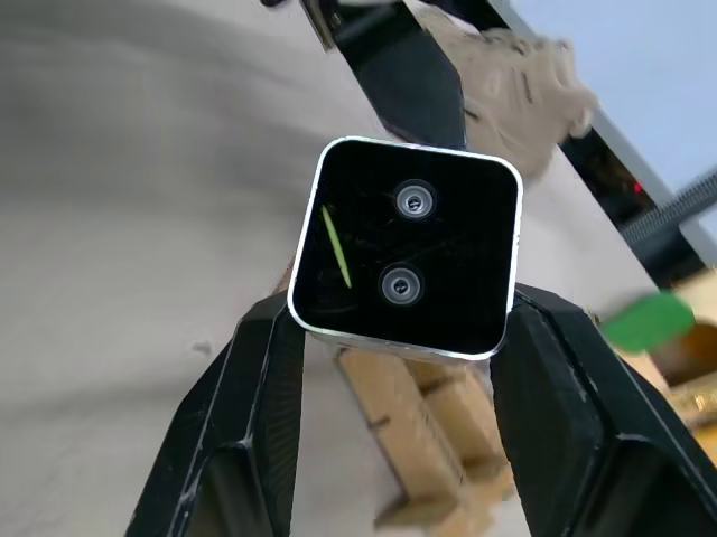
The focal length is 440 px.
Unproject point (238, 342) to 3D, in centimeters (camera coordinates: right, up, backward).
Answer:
(-1.9, -1.3, -7.5)

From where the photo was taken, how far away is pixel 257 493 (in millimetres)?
62

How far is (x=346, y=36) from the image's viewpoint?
0.542ft

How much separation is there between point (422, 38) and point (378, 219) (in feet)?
0.302

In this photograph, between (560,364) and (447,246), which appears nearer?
(560,364)

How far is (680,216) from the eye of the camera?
68.6cm

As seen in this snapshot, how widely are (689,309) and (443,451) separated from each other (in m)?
0.264

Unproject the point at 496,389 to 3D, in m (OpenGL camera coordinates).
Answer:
(0.030, -0.025, -0.090)

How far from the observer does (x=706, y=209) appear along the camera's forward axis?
667 mm

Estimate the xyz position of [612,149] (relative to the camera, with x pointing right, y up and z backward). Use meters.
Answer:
(0.451, 0.201, -0.760)

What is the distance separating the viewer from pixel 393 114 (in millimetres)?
148

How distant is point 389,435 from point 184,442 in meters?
0.186

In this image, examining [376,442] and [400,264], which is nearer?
[400,264]

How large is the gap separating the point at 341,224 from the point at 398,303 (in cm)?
2.1

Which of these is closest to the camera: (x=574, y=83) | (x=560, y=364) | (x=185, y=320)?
(x=560, y=364)

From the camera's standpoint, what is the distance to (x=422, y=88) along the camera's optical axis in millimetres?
146

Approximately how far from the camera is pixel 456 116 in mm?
139

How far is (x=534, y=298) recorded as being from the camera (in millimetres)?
85

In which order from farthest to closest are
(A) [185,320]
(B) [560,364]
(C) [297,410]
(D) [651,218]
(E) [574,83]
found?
(D) [651,218], (E) [574,83], (A) [185,320], (C) [297,410], (B) [560,364]

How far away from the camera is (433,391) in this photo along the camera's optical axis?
0.251 m

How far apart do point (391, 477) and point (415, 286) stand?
0.189m

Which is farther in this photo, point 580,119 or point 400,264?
point 580,119

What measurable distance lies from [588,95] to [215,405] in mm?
491
